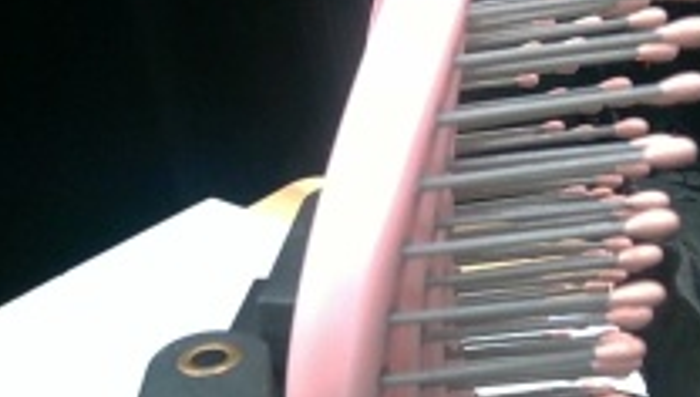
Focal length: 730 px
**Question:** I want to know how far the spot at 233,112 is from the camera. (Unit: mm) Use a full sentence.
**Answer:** In this image, the depth of the spot at 233,112 is roughly 1430mm.

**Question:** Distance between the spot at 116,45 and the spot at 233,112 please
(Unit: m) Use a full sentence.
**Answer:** The actual distance between the spot at 116,45 and the spot at 233,112 is close to 0.264m.

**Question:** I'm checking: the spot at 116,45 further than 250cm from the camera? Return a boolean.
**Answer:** false

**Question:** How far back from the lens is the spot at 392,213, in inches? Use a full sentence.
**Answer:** In camera coordinates, the spot at 392,213 has a depth of 2.6in.

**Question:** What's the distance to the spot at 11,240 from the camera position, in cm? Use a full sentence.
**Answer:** Relative to the camera, the spot at 11,240 sits at a depth of 118.3cm.

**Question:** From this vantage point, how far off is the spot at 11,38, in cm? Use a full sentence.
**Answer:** Seen from the camera, the spot at 11,38 lies at a depth of 112.0cm.

